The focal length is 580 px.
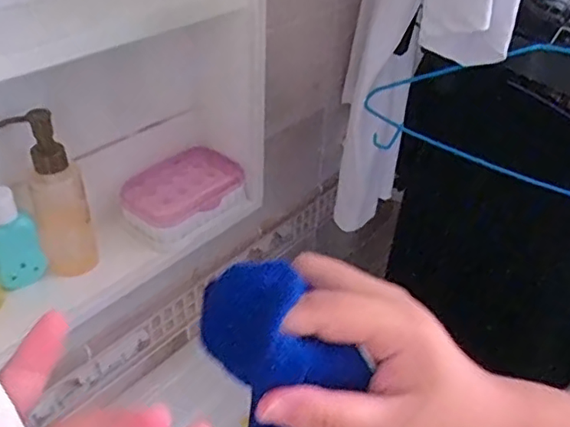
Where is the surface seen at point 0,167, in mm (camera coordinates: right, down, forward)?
(-233, -37, 486)

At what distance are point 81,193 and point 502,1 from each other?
38.0 cm

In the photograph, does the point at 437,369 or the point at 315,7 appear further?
the point at 315,7

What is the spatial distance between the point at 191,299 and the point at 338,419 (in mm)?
591

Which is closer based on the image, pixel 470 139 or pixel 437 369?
pixel 437 369

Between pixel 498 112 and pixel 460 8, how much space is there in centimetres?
21.8

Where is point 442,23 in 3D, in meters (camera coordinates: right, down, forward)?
(0.121, -0.146, 0.436)

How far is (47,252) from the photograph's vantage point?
20.85 inches

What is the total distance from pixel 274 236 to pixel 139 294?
0.852 ft

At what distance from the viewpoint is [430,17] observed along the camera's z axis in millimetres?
445

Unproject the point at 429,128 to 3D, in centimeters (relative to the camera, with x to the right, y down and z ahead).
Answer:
(18.4, -10.8, 72.2)

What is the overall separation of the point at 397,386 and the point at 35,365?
0.494ft

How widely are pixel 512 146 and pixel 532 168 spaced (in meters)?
0.034

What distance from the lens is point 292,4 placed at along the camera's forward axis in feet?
2.513

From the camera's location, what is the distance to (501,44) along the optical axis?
43.6 cm

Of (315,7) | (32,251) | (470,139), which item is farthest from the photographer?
(315,7)

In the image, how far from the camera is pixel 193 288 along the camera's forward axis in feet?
2.666

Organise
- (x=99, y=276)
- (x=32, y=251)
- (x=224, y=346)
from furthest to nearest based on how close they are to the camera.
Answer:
(x=99, y=276), (x=32, y=251), (x=224, y=346)

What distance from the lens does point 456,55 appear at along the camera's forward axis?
480 mm

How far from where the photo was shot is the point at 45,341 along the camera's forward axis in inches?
9.34

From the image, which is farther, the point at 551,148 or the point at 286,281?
the point at 551,148

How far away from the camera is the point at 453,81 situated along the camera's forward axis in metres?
0.625

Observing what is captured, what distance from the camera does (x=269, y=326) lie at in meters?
0.254
